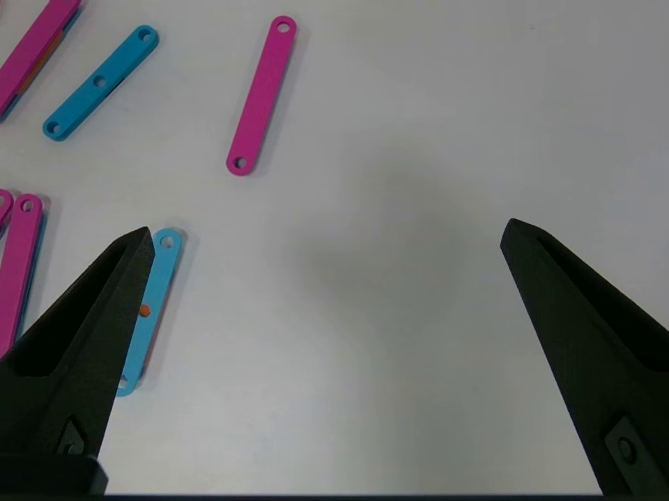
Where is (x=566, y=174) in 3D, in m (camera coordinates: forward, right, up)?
(0.350, 0.170, 0.056)

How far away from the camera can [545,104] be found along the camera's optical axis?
0.359 m

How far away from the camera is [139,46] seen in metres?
0.339

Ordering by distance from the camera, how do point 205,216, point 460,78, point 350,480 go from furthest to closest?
point 460,78 → point 205,216 → point 350,480

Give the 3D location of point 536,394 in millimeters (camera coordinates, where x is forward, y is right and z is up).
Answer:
(320, 137, -98)

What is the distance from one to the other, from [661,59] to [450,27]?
0.161 meters

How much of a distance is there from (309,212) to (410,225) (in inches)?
2.91

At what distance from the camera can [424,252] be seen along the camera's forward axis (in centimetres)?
33.3

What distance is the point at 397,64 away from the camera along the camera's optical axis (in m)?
0.358

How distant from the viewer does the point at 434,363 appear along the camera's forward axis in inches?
12.58

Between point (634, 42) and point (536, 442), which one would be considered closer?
point (536, 442)

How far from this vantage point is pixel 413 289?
1.077ft

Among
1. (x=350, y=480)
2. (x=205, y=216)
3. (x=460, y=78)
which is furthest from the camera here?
(x=460, y=78)

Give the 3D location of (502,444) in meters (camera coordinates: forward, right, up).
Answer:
(0.312, 0.112, -0.131)

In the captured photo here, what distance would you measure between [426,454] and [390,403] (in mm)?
40

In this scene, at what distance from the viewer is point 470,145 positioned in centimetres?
35.0

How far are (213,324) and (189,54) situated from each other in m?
0.213

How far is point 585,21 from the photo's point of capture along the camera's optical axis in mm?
372

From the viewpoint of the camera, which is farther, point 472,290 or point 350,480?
point 472,290

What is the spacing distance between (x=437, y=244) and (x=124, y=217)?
0.231 metres

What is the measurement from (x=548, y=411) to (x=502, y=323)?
0.065 m

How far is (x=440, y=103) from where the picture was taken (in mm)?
354

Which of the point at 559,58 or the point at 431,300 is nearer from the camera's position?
the point at 431,300
